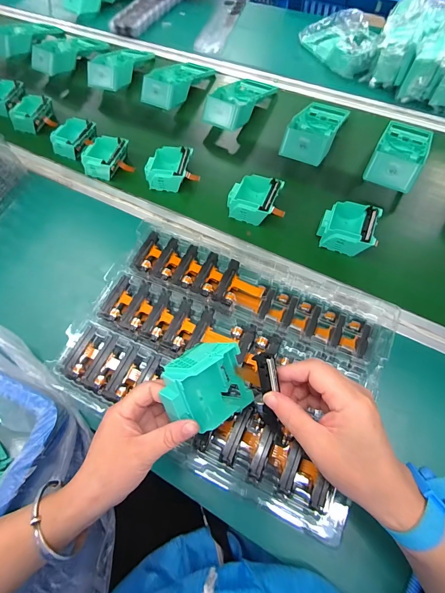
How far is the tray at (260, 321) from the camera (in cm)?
41.1
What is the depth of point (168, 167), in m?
0.55
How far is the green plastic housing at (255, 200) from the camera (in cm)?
53.2
